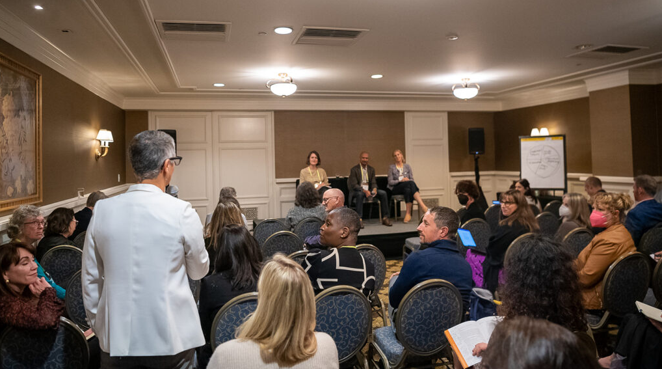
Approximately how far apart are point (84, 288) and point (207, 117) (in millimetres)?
8322

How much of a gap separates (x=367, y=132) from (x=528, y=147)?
3.57 meters

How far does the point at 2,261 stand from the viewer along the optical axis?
2187 mm

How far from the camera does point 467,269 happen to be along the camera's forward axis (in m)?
2.59

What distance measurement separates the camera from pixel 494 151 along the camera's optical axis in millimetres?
11462

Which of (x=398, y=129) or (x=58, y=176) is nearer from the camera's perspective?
(x=58, y=176)

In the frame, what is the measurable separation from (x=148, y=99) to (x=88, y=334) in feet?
24.6

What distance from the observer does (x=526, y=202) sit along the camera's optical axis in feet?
13.2

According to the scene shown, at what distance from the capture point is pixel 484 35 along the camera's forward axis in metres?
5.26

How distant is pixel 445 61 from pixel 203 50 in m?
3.55

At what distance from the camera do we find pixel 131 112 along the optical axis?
9.24 metres

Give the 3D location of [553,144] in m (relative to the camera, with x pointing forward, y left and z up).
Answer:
(8.92, -4.56, 0.83)

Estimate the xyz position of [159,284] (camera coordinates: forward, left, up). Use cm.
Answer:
(167, 66, -38)

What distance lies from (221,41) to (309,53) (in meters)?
1.21

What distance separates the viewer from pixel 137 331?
1.65m

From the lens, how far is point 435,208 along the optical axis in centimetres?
297

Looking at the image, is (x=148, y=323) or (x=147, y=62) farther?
(x=147, y=62)

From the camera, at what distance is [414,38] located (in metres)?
5.37

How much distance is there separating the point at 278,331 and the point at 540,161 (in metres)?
9.03

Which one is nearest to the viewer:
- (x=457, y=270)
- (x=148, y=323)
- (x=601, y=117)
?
(x=148, y=323)

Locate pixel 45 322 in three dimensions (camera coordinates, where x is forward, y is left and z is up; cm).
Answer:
(192, 126, -61)

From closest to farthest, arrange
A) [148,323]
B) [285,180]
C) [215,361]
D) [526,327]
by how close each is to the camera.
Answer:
[526,327]
[215,361]
[148,323]
[285,180]
